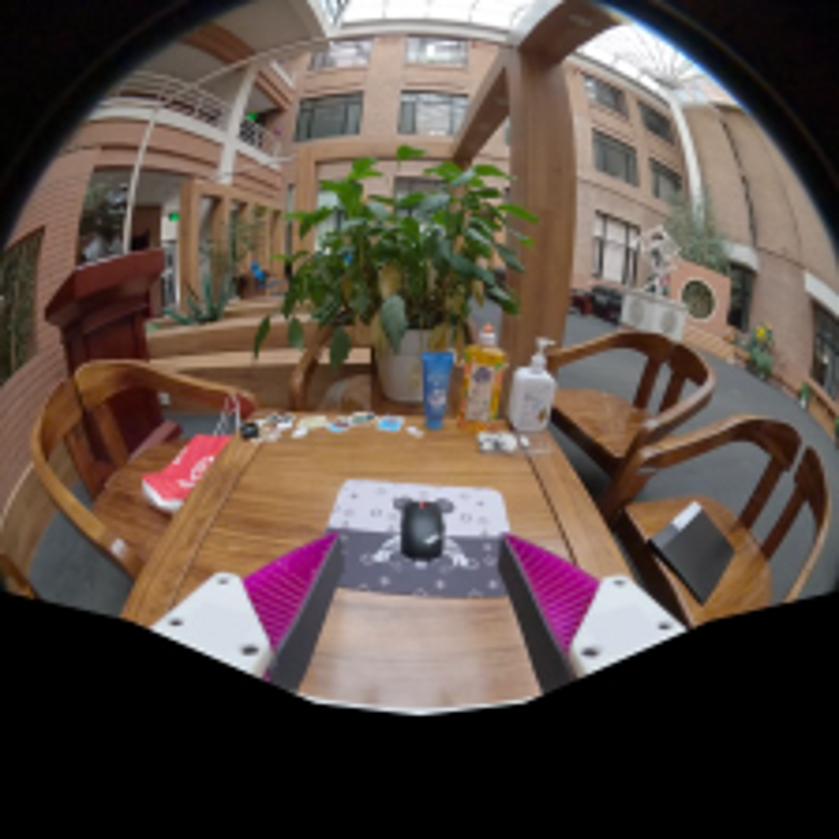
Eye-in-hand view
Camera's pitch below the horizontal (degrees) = 29
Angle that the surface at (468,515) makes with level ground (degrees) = 1
